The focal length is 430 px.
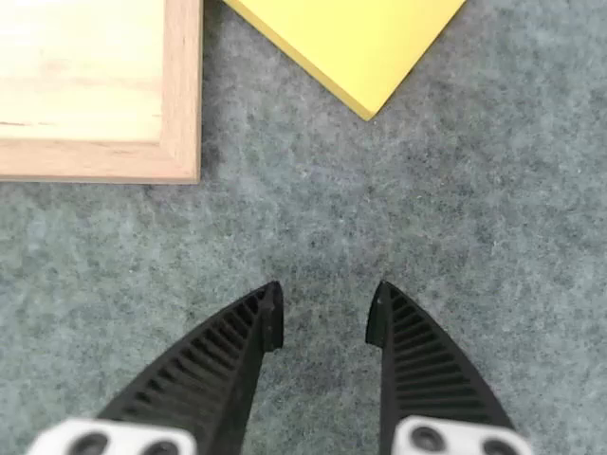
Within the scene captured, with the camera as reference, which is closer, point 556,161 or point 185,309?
point 185,309

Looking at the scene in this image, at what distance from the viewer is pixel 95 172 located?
4.80 inches

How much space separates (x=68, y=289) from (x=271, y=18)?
0.336 feet

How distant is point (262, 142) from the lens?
0.455ft

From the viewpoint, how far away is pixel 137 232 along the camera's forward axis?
13.1 cm

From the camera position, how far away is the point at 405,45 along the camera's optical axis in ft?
0.455

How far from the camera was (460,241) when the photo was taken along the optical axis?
0.480 ft

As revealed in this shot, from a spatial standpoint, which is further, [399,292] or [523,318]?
[523,318]

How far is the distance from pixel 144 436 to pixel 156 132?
0.299 feet

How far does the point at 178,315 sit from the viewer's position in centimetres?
13.1

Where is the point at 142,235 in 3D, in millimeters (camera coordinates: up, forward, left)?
(-2, 131, 52)

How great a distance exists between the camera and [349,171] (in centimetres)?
14.2

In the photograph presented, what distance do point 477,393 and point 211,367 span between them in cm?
5.5

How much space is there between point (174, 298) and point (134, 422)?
5.8 centimetres

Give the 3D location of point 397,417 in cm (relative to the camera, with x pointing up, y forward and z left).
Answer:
(-3.6, 8.0, -1.6)

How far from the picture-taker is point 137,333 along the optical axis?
0.129m

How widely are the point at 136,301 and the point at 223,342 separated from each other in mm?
44

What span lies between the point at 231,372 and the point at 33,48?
11.4 centimetres

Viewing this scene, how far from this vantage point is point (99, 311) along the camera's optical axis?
0.420ft

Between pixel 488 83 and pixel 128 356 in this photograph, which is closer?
pixel 128 356

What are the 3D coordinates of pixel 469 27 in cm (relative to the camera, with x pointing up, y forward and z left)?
(7.1, 15.2, -5.5)
